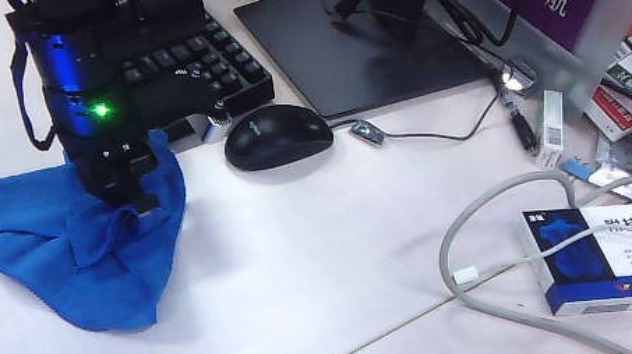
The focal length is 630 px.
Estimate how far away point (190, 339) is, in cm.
49.3
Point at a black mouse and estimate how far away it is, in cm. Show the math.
Position in the image: (276, 135)
Edges: (225, 148), (325, 123)
Span in pixels = √((325 − 225)² + (148 − 123)²) = 103 px
Actual span ≈ 10.3 cm
Depth = focal length × actual span / span in pixels = 630 × 10.3 / 103 = 63.0 cm
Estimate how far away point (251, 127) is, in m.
0.602
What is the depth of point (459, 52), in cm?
73.7
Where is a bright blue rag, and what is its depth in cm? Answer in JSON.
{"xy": [96, 259], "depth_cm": 51.2}
